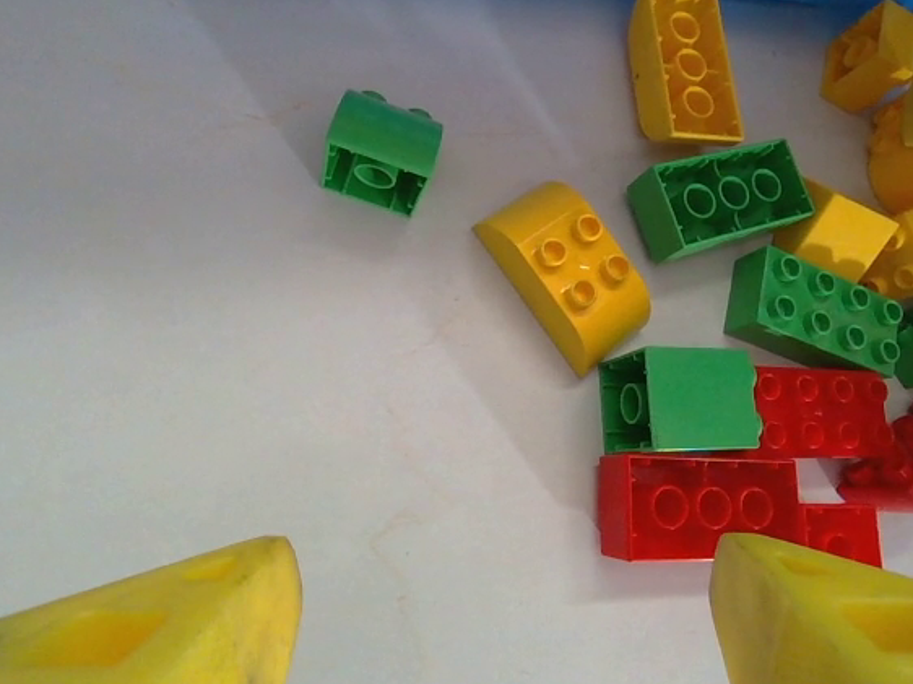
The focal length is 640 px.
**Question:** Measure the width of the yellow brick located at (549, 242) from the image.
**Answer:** 1.4 inches

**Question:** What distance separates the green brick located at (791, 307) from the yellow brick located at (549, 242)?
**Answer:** 3.7 inches

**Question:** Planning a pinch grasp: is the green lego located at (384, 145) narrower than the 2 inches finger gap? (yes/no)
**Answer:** yes

